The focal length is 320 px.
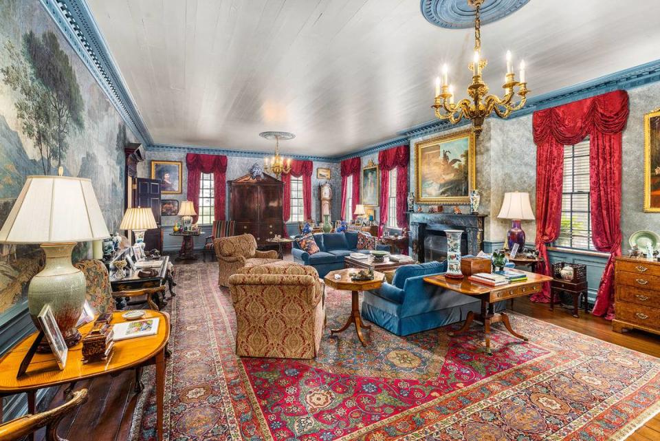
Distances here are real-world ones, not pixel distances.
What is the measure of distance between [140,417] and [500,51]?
4770 mm

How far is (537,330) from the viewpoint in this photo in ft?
12.6

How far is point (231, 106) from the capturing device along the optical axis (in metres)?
5.68

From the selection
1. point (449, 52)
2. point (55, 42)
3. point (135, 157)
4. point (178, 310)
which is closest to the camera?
point (55, 42)

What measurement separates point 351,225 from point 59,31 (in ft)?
26.6

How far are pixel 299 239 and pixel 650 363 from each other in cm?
534

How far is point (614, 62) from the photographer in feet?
12.7

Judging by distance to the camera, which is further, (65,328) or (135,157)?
(135,157)

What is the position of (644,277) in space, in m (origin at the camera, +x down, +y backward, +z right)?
(0.63, -3.57, 3.49)

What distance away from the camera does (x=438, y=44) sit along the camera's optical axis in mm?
3434

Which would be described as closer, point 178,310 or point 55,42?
point 55,42

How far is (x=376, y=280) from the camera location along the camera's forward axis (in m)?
3.53

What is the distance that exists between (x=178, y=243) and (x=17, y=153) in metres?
8.04

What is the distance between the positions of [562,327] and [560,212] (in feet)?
6.61

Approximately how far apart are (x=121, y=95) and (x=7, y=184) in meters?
3.54

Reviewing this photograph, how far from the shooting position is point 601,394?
2549 millimetres

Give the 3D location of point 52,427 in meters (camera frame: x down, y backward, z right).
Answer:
(0.71, -1.10, -0.95)

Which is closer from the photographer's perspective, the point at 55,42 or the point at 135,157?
the point at 55,42

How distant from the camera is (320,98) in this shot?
5.23 m

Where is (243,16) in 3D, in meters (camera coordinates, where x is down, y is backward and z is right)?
(-1.86, -2.93, -0.79)

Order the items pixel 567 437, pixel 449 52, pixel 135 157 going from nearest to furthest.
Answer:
1. pixel 567 437
2. pixel 449 52
3. pixel 135 157

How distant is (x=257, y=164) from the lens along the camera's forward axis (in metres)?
10.4

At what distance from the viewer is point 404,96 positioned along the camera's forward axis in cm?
517
